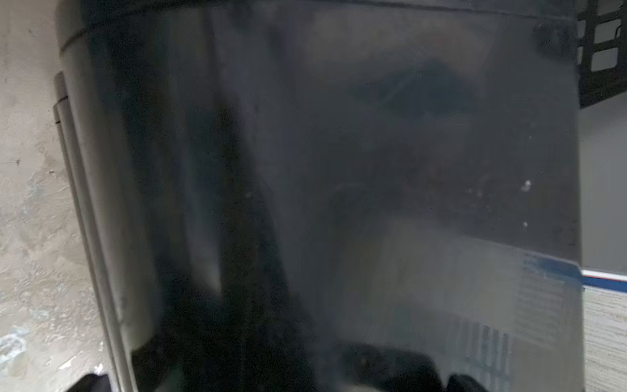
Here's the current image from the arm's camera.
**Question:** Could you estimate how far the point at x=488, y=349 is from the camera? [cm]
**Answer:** 10.9 centimetres

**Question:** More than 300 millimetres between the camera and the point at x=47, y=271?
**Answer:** No

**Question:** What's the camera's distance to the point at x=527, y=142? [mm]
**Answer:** 131 millimetres

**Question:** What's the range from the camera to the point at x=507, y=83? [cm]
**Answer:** 12.4 centimetres

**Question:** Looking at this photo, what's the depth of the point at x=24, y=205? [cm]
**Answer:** 17.2 centimetres

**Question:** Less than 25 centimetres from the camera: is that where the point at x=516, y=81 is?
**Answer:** Yes

